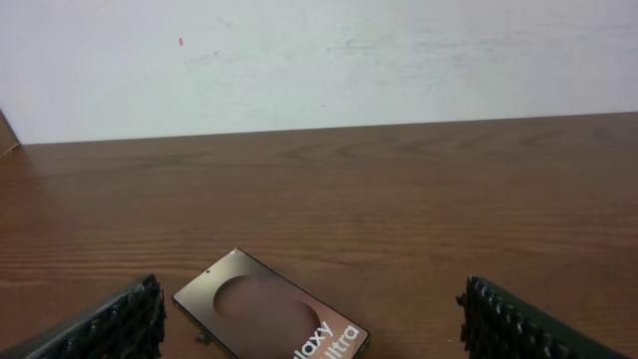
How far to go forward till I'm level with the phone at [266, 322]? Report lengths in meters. 0.117
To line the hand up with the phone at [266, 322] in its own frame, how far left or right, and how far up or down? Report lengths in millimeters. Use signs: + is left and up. (45, -151)
